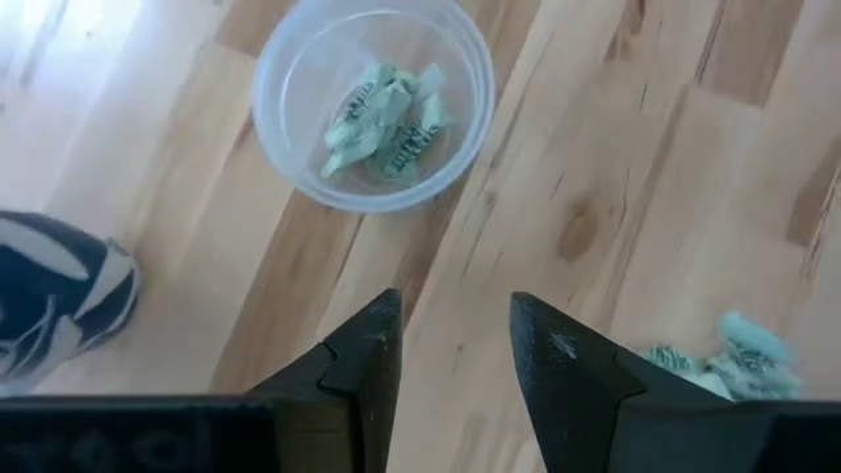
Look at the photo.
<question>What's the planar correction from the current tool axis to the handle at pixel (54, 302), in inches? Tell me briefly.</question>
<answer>Move the gripper 6.6 inches left and 1.2 inches down.</answer>
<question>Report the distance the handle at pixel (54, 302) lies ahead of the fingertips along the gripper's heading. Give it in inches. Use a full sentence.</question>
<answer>The approach-axis offset between the TCP and the handle at pixel (54, 302) is 2.5 inches.</answer>
